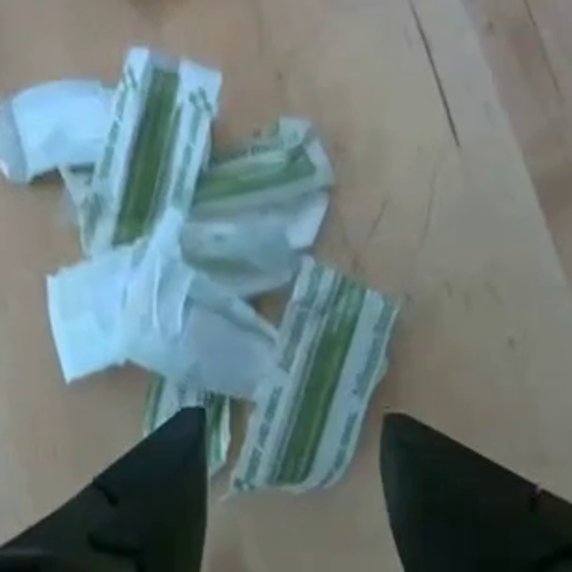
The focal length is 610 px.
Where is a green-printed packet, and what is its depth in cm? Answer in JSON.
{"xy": [338, 323], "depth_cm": 12.4}
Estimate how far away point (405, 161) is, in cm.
13.3
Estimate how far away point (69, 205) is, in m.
0.14
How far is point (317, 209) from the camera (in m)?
0.13
